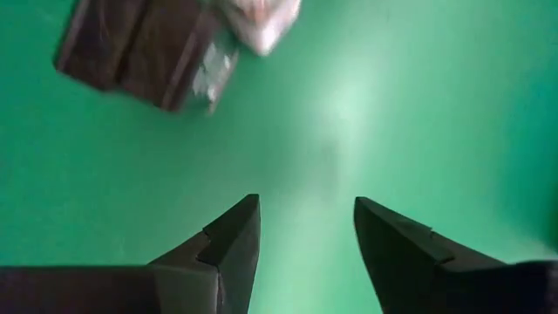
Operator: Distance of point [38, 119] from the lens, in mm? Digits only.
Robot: 218
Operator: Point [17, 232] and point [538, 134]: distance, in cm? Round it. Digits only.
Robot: 44
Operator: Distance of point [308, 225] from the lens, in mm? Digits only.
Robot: 239
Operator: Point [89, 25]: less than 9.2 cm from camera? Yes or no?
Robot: no
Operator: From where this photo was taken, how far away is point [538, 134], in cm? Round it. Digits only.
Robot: 23
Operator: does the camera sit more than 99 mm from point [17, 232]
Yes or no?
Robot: yes
